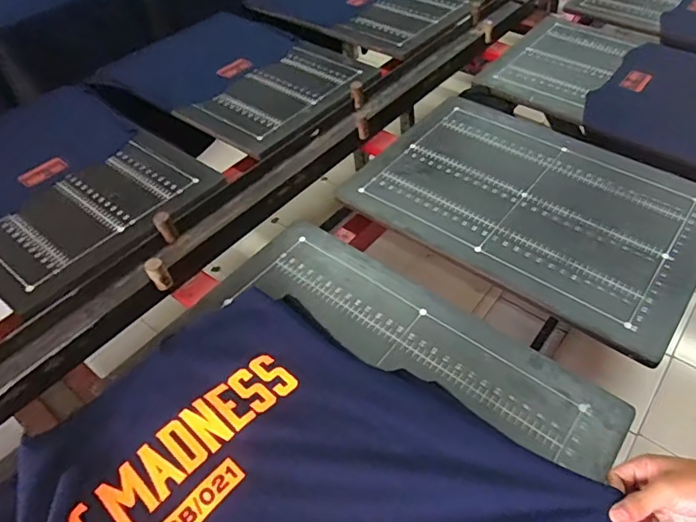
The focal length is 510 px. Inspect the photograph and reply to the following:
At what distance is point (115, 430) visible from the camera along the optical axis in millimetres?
702

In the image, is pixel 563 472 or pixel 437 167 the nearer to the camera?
pixel 563 472

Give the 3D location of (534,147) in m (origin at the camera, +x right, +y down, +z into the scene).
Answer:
(0.382, -0.233, 1.008)

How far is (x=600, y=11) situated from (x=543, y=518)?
1.465 m

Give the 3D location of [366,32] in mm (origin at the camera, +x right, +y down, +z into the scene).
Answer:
(55, -635, 1409)

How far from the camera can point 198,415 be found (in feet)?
2.269

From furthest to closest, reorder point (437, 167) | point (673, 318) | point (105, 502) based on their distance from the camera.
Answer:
point (437, 167) → point (673, 318) → point (105, 502)

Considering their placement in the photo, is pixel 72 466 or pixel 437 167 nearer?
pixel 72 466

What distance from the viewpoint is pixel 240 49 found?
59.08 inches

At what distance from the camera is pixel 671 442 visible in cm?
150.0

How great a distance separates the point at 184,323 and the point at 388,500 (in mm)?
404

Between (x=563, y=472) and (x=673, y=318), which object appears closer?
(x=563, y=472)

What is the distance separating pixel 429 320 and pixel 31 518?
52.9 centimetres

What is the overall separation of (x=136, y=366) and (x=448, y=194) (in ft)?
1.903

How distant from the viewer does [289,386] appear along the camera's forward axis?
0.698m

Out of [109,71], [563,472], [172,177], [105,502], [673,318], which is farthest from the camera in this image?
[109,71]

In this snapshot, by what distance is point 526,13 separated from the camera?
59.58 inches

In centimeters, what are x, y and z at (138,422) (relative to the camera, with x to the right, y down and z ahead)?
(-26.4, 20.6, 70.6)

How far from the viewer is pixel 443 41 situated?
1.376 metres

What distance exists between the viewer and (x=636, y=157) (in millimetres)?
971

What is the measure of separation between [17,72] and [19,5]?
354 mm

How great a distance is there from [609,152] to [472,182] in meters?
0.301

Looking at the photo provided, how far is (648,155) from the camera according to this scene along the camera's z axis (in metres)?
0.984
